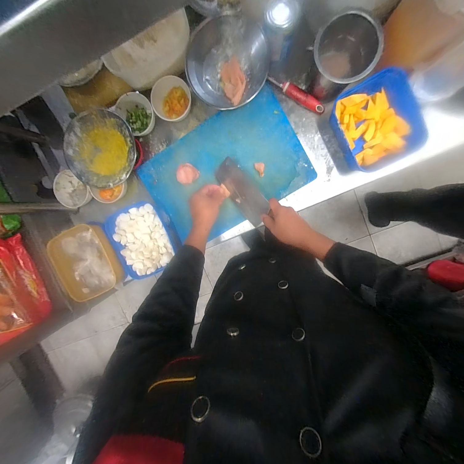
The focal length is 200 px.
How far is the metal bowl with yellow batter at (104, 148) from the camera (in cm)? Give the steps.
Edge pixels: (99, 109), (99, 188)
Actual span ≈ 22.5 cm
Span in pixels = 188 − 109 = 79 px
Depth = focal length × actual span / span in pixels = 200 × 22.5 / 79 = 57.0 cm
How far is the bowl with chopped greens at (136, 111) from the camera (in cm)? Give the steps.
Edge pixels: (122, 95), (152, 130)
Actual span ≈ 13.2 cm
Span in pixels = √((152 − 122)² + (130 − 95)²) = 46 px
Depth = focal length × actual span / span in pixels = 200 × 13.2 / 46 = 57.4 cm
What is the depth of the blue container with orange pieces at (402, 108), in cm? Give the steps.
Edge pixels: (336, 140), (418, 103)
Actual span ≈ 23.1 cm
Span in pixels = √((418 − 336)² + (140 − 103)²) = 90 px
Depth = focal length × actual span / span in pixels = 200 × 23.1 / 90 = 51.3 cm
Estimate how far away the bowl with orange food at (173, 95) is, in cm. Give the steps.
Edge pixels: (170, 75), (170, 121)
Actual span ≈ 12.9 cm
Span in pixels = 121 − 75 = 46 px
Depth = focal length × actual span / span in pixels = 200 × 12.9 / 46 = 56.1 cm
